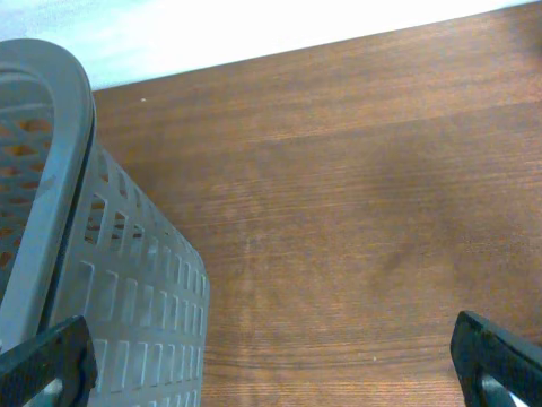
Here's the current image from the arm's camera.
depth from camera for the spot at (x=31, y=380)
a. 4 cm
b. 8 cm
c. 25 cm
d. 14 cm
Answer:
b.
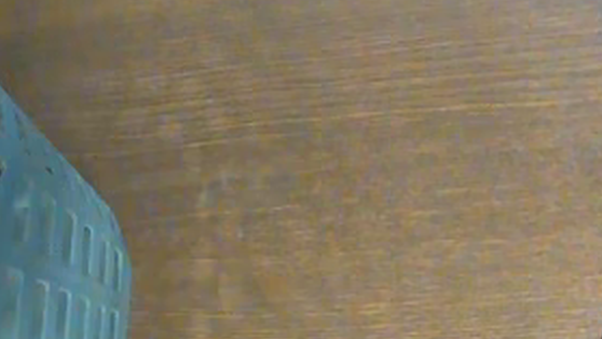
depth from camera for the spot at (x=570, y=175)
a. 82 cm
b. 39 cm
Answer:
b.
